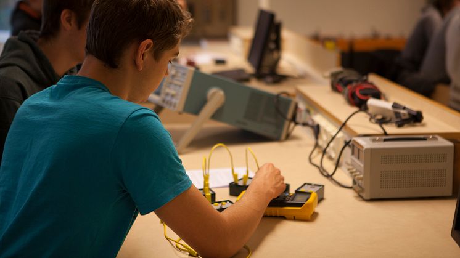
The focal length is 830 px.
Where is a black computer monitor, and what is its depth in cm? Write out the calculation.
Pixel: (266, 47)
Edges: (266, 10), (266, 80)
Size in the image = 80 - 10 = 70 px
Real size ≈ 34.2 cm
Depth = focal length * real size / size in the image = 830 * 34.2 / 70 = 405.5 cm
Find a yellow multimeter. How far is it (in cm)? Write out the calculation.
Pixel: (291, 205)
Edges: (237, 200), (317, 204)
Size in the image = sqrt((317 - 237)^2 + (204 - 200)^2) = 80 px
Real size ≈ 21.0 cm
Depth = focal length * real size / size in the image = 830 * 21.0 / 80 = 217.9 cm
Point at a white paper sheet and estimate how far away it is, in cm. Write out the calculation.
Pixel: (216, 177)
Edges: (190, 178), (253, 173)
Size in the image = sqrt((253 - 190)^2 + (178 - 173)^2) = 63 px
Real size ≈ 19.0 cm
Depth = focal length * real size / size in the image = 830 * 19.0 / 63 = 250.3 cm
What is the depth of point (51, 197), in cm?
176.8
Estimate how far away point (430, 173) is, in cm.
227.1
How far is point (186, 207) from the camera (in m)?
1.795
